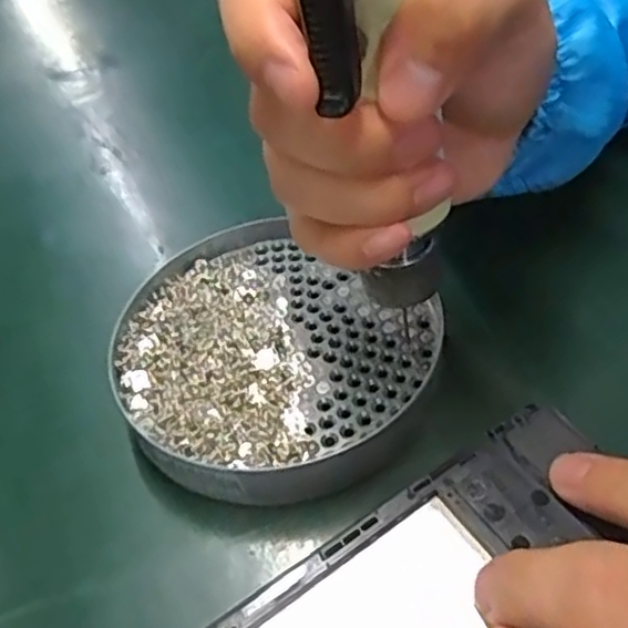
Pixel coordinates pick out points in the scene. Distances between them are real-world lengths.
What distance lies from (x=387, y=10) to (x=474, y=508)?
128 millimetres

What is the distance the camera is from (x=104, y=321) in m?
0.296

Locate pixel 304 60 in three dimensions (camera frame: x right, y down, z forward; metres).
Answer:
(-0.002, -0.054, 0.151)

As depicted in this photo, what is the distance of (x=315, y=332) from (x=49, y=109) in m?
0.250

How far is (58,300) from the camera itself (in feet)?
1.001

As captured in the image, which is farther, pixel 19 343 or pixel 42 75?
pixel 42 75

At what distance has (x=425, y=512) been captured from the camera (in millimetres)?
198

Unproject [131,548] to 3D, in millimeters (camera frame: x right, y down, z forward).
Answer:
(-54, 70, 232)

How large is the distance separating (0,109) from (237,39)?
1.030 feet

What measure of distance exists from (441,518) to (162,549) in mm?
88

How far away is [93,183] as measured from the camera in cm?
36.3

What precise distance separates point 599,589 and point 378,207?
0.321 ft

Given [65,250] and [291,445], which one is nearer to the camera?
[291,445]

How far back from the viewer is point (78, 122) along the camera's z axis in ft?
1.320

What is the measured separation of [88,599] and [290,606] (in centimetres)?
6.8

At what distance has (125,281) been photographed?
0.309 meters

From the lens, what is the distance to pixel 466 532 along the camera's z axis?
0.623ft

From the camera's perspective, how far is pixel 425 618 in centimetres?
18.0

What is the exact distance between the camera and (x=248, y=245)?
29.9 cm

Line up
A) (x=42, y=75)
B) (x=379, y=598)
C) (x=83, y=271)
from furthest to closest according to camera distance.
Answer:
1. (x=42, y=75)
2. (x=83, y=271)
3. (x=379, y=598)

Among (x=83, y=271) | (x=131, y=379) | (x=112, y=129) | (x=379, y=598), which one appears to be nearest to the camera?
(x=379, y=598)

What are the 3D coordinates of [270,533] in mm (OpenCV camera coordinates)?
(-12, 65, 227)

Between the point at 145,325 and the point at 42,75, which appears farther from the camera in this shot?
the point at 42,75
